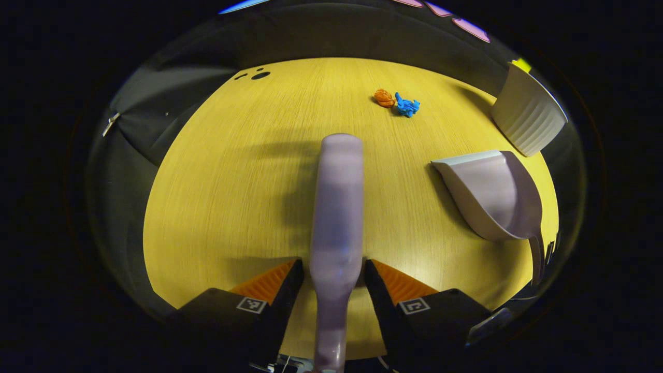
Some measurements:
Q1. Looking at this photo, what's the depth of the spot at (404, 104)?
A. 0.38 meters
B. 0.71 meters
C. 0.20 meters
A1. C. 0.20 meters

Q2. Is the spot at (322, 296) in excess of 0.2 meters from the lens?
A. Yes
B. No
A2. B. No

Q3. distance from camera to the spot at (423, 86)?
A. 0.16 meters
B. 0.27 meters
A3. B. 0.27 meters

Q4. The spot at (255, 81) and the spot at (246, 246): which one is nearer to the camera?
A. the spot at (246, 246)
B. the spot at (255, 81)
A4. A. the spot at (246, 246)

Q5. What's the depth to the spot at (280, 153)?
A. 0.11 meters
B. 0.06 meters
C. 0.34 meters
D. 0.19 meters
A5. D. 0.19 meters

Q6. Give me the direct distance from the spot at (280, 153) to the spot at (404, 104).
A. 0.04 meters
B. 0.07 meters
C. 0.20 meters
D. 0.12 meters
A6. C. 0.20 meters

